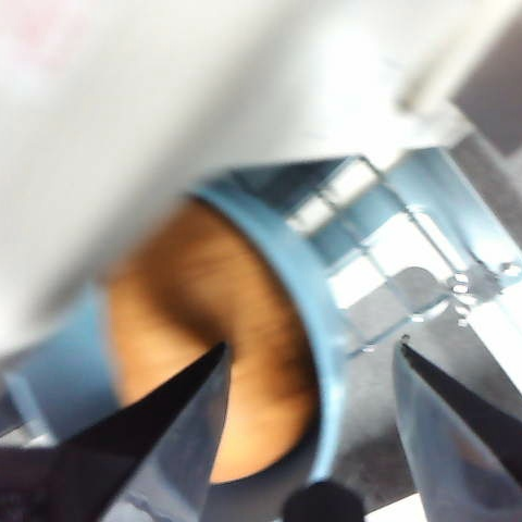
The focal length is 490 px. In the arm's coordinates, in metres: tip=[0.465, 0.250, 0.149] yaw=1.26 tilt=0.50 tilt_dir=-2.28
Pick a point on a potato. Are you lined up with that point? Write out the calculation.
Potato: pixel (216, 331)
Going straight down, the gripper lands at: (320, 351)
Error right in the image ≈ -0.030 m
Error up in the image ≈ 0.003 m
Image right, in the arm's axes = (cos(yaw), sin(yaw)) = (cos(1.26), sin(1.26)) = (0.306, 0.952)
Image up, in the arm's axes = (-sin(yaw), cos(yaw)) = (-0.952, 0.306)
Move = error right · image right + error up · image up = -0.030 · (0.306, 0.952) + 0.003 · (-0.952, 0.306) = (-0.012, -0.028) m
Goal = tip + move = (0.465, 0.250) + (-0.012, -0.028) = (0.453, 0.222) m
Length of the move = √((-0.012)² + (-0.028)²) = 0.030 m
Lined up (within 0.02 m)? 0.030 ≥ 0.02, so no
